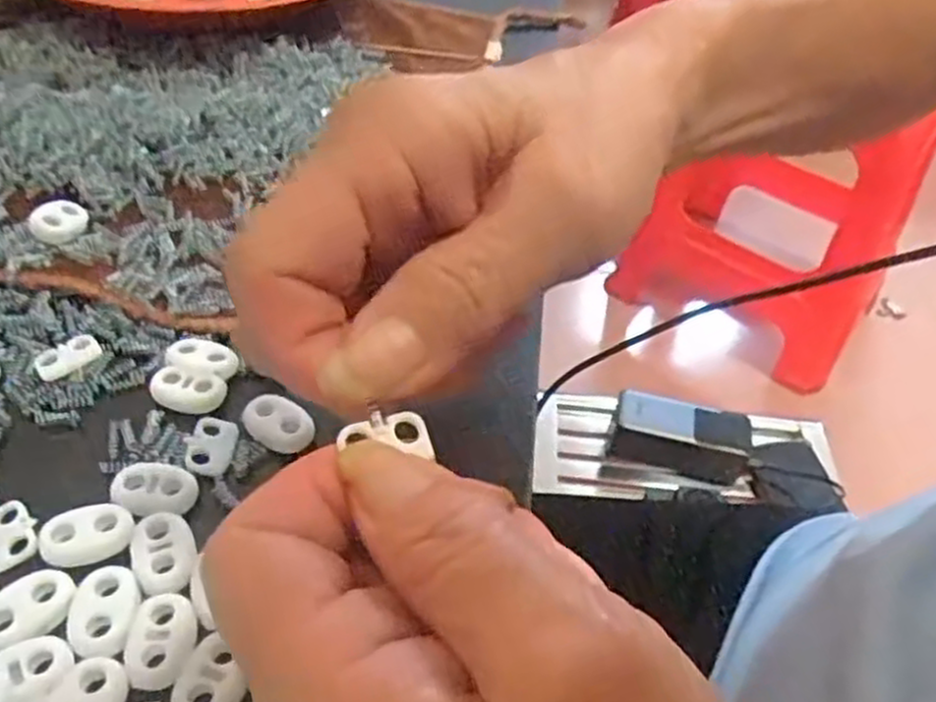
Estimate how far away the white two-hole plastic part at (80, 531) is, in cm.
20.3
